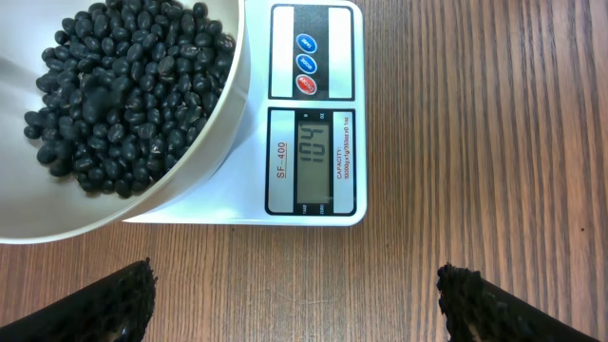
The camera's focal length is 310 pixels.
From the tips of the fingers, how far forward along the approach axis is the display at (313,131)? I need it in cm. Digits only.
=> 11.6
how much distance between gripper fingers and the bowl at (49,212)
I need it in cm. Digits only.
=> 13.7
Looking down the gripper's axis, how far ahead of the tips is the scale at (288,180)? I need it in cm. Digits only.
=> 9.9
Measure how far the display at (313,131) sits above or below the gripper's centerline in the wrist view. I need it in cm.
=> up 0.9
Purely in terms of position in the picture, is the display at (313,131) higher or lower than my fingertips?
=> higher
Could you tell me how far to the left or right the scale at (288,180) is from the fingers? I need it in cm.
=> left 1.0
